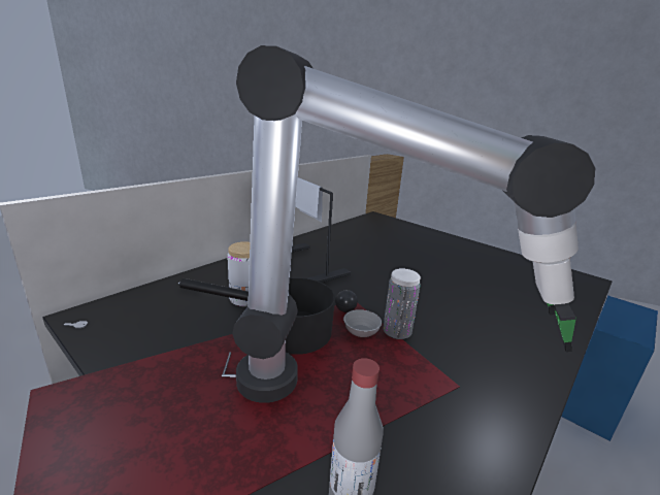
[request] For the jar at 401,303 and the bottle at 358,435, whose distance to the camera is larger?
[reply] Farther: the jar
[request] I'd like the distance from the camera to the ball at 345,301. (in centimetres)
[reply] That's 91.1 cm.
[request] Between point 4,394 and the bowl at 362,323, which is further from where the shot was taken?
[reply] That's point 4,394.
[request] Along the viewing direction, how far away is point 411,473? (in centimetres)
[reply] About 55.0 cm from the camera.
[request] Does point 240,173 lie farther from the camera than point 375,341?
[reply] Yep
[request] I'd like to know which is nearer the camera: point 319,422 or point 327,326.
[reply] It's point 319,422.
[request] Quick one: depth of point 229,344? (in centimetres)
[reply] Somewhere near 79.7 cm.
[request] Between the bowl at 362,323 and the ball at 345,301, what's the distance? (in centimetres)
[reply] The distance is about 6.6 cm.
